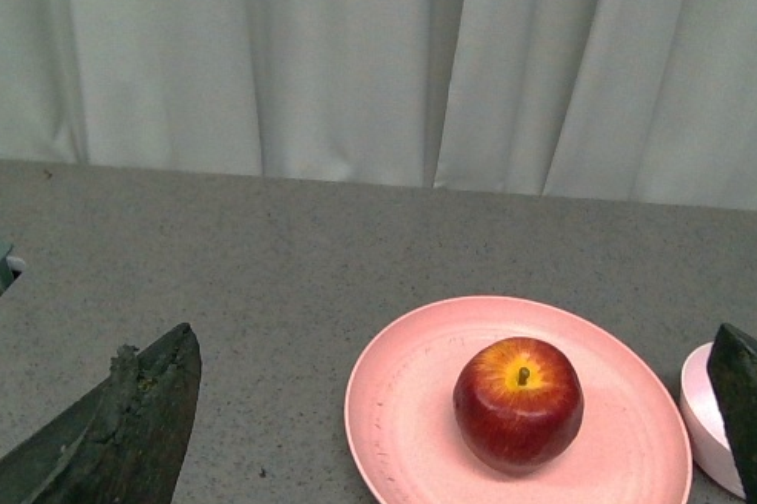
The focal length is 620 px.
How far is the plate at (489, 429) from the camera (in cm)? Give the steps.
Actual span ≈ 22.2 cm
Edge pixels: (350, 377), (685, 503)
Span in the image = √((685 − 350)² + (503 − 377)²) = 358 px
Depth = focal length × actual span / span in the image = 620 × 22.2 / 358 = 38.4 cm
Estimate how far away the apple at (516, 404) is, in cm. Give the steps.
Actual span ≈ 8.0 cm
Edge pixels: (463, 435), (575, 371)
Span in the image = √((575 − 463)² + (435 − 371)²) = 129 px
Depth = focal length × actual span / span in the image = 620 × 8.0 / 129 = 38.4 cm
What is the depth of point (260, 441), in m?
0.412
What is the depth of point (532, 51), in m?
0.626
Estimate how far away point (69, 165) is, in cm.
71.3
